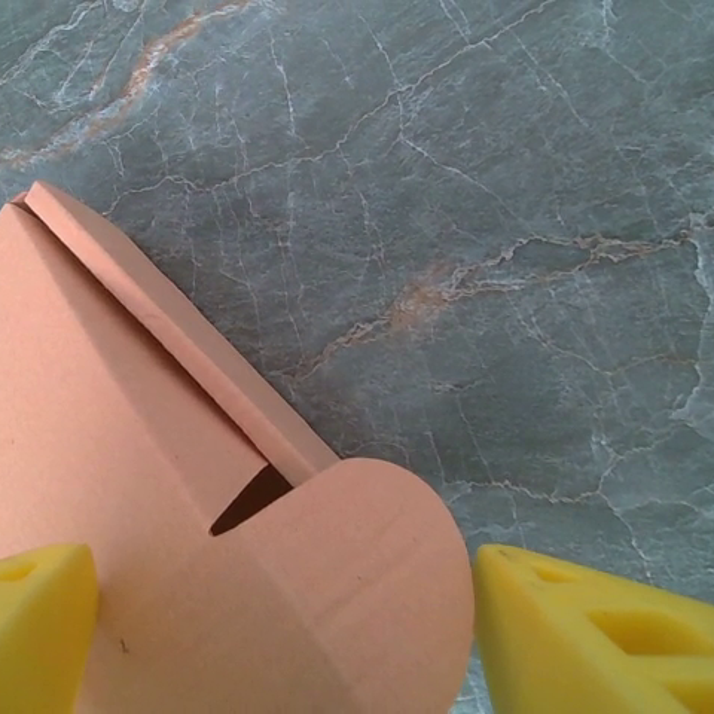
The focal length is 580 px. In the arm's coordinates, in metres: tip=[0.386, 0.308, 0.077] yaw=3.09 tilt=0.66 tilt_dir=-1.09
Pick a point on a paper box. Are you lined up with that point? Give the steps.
Paper box: pixel (61, 402)
Where the gripper would land if lowered vertically: (283, 570)
Gap right in the picture ≈ -0.047 m
Gap up in the picture ≈ 0.028 m
Picture right, in the arm's axes = (cos(yaw), sin(yaw)) = (cos(3.09), sin(3.09)) = (-0.999, 0.052)
Picture up, in the arm's axes = (-sin(yaw), cos(yaw)) = (-0.052, -0.999)
Move = gap right × picture right + gap up × picture up = -0.047 × (-0.999, 0.052) + 0.028 × (-0.052, -0.999) = (0.045, -0.030) m
Target = tip + move = (0.386, 0.308) + (0.045, -0.030) = (0.431, 0.278) m
Distance to move = √(0.045² + (-0.030)²) = 0.054 m
Lined up (within 0.02 m)? 0.054 ≥ 0.02, so no
